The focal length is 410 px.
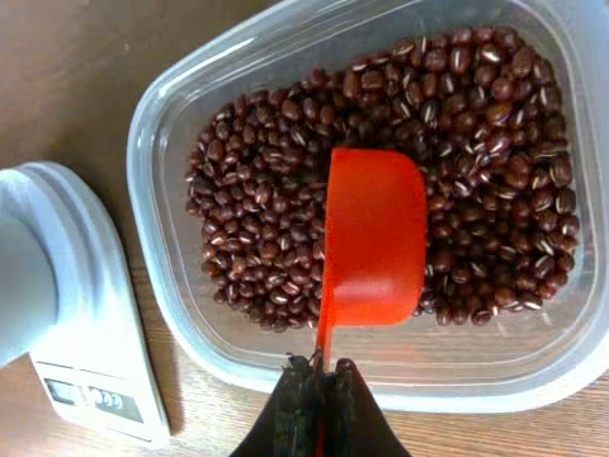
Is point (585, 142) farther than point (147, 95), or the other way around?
point (147, 95)

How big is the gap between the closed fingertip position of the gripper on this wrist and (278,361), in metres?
0.058

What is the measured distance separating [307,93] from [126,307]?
0.723 feet

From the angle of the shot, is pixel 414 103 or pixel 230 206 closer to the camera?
pixel 414 103

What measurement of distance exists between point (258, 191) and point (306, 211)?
0.068ft

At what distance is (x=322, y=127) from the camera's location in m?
0.143

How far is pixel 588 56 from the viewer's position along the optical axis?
0.076 metres

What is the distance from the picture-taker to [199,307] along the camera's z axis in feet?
0.554

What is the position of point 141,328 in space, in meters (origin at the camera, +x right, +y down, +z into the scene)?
(-0.119, 0.073, 0.308)

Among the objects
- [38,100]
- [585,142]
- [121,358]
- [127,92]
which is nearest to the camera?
[585,142]

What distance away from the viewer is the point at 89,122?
0.302m

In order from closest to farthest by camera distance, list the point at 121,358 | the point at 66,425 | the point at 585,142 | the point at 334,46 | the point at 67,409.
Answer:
the point at 585,142 < the point at 334,46 < the point at 121,358 < the point at 67,409 < the point at 66,425

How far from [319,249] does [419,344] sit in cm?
6.7

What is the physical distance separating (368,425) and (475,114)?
95 mm

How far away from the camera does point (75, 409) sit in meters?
0.366

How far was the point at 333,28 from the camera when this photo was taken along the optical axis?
113 mm

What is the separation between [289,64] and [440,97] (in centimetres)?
4.8

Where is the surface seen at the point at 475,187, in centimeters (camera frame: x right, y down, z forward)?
(5.3, -1.3, 12.5)

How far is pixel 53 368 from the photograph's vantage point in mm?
360

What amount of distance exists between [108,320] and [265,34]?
0.244 metres

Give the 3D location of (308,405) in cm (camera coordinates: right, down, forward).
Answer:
(0.1, 3.1, 7.1)

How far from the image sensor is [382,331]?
18.7 cm

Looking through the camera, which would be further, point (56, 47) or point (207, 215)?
point (56, 47)

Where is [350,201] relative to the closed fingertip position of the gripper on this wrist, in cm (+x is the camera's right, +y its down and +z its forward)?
(0.7, -4.2, 1.7)

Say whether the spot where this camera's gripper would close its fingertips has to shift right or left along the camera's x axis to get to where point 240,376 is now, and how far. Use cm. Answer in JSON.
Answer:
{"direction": "left", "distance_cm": 2.8}

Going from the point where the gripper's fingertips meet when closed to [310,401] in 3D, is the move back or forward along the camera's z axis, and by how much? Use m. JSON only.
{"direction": "back", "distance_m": 0.022}

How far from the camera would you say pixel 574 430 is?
158mm
